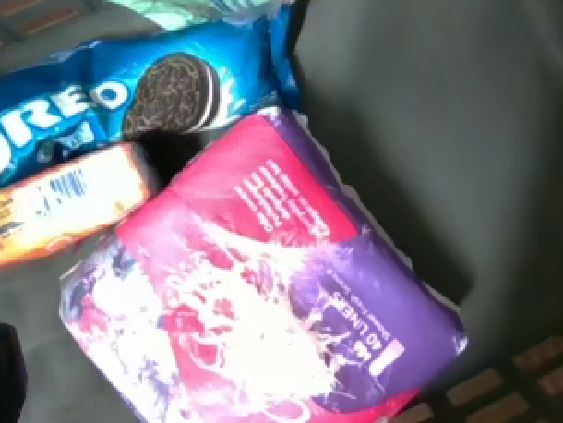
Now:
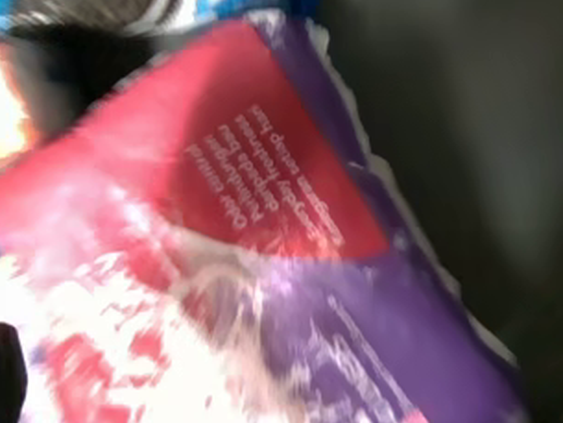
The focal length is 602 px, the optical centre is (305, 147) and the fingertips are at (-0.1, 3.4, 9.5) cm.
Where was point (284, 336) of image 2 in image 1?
[302, 294]
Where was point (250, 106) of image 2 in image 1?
[266, 160]
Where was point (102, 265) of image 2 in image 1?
[192, 261]
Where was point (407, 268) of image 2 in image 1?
[371, 245]
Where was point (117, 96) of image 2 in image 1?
[189, 166]
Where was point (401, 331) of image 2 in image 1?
[374, 285]
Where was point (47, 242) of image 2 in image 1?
[158, 252]
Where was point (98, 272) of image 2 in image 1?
[190, 265]
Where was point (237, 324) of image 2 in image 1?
[274, 289]
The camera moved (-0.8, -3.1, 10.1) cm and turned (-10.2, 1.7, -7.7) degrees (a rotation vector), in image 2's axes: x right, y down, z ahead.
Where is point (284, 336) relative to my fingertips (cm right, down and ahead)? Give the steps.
Same point in image 1: (302, 294)
Lens distortion: small
With the camera's turn undone = (302, 294) rotated by (10.2, -1.7, 7.7) degrees = (272, 182)
Parallax in y = 182 - 336 = -154 px
Pixels from centre = 182 - 147 = 35 px
Depth = (focal length * move down - pixels from centre * move ahead) / parallax = (602 * (-3.1) - 35 * 10.1) / (-154) = (-1866.2 - 353.5) / (-154) = -2219.7 / (-154) = 14.4 cm
Right of the camera = (x - centre x) * depth / focal length = (284 - 305) * 14.4 / 602 = -0.5 cm
Down from the camera = (y - centre y) * depth / focal length = (336 - 147) * 14.4 / 602 = 4.5 cm
From the fingertips = (right, down, depth) - fingertips = (-0.5, 4.5, 14.4) - (-0.1, 3.4, 9.5) = (-0.4, 1.1, 4.9) cm
Between the fingers? no
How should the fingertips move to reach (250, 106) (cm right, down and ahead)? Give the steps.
Same point in image 1: (266, 160)
Lens distortion: small
With the camera's turn undone = (266, 160) rotated by (10.2, -1.7, 7.7) degrees = (253, 46)
Parallax in y = 46 - 106 = -60 px
Pixels from centre = 46 - 147 = -101 px
Depth = (focal length * move down - pixels from centre * move ahead) / parallax = (602 * (-3.1) - (-101) * 10.1) / (-60) = (-1866.2 - (-1020.1)) / (-60) = -846.1 / (-60) = 14.1 cm
Right of the camera = (x - centre x) * depth / focal length = (250 - 305) * 14.1 / 602 = -1.3 cm
Down from the camera = (y - centre y) * depth / focal length = (106 - 147) * 14.1 / 602 = -1.0 cm
From the fingertips = (right, down, depth) - fingertips = (-1.3, -1.0, 14.1) - (-0.1, 3.4, 9.5) = (-1.2, -4.4, 4.6) cm
Between the fingers? no
